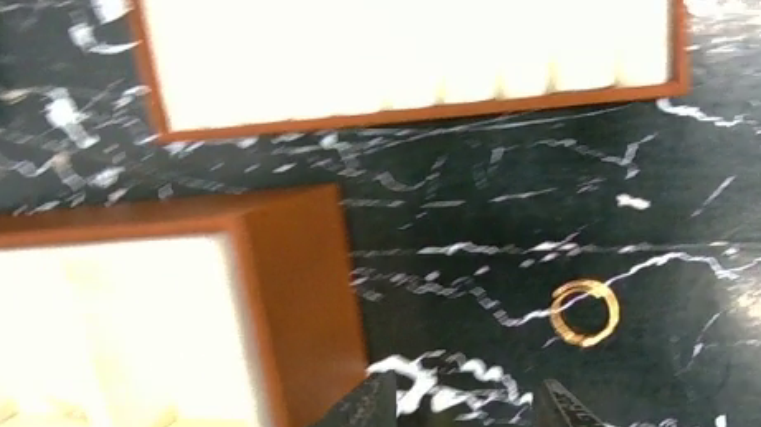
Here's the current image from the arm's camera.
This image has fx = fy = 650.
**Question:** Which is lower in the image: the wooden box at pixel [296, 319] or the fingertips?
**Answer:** The fingertips.

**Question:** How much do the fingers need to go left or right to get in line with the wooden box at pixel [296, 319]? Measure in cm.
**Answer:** Left by 4.9 centimeters.

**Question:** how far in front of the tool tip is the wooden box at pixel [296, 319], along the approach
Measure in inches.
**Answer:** 1.4 inches.

